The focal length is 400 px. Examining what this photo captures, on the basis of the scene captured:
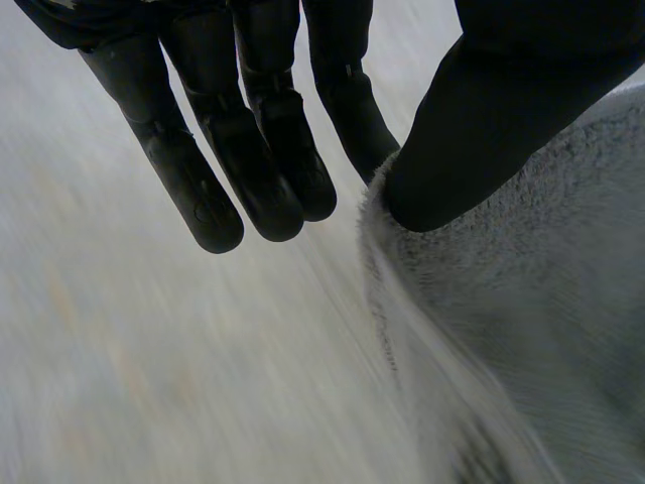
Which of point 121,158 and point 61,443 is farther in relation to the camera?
point 121,158

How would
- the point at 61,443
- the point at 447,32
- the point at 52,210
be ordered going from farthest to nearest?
the point at 447,32 > the point at 52,210 > the point at 61,443

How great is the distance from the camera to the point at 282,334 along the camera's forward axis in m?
0.578

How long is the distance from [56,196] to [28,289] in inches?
5.79

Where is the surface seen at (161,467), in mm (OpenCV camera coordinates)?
(-208, 286, 504)

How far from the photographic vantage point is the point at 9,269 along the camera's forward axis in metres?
0.559

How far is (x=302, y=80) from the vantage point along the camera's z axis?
73.8 cm

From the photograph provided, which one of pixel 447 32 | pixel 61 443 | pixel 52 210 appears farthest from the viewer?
pixel 447 32

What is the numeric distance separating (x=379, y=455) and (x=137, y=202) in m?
0.517

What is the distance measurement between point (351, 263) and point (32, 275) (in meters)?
0.464

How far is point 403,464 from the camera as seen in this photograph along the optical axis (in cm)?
54.2

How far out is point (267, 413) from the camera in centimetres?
54.1

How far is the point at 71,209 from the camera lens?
0.599m

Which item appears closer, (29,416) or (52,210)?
(29,416)

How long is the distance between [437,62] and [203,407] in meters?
0.753

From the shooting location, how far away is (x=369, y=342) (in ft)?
1.939

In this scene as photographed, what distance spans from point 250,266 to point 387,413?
293 millimetres

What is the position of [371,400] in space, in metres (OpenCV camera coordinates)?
(0.068, 0.222, 0.564)

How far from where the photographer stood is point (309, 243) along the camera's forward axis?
2.066 feet

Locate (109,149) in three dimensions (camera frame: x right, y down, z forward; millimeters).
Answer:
(-348, -155, 638)

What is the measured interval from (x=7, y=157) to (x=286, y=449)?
612 mm

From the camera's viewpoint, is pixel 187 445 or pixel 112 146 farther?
pixel 112 146

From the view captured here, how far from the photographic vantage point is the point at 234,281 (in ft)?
1.949
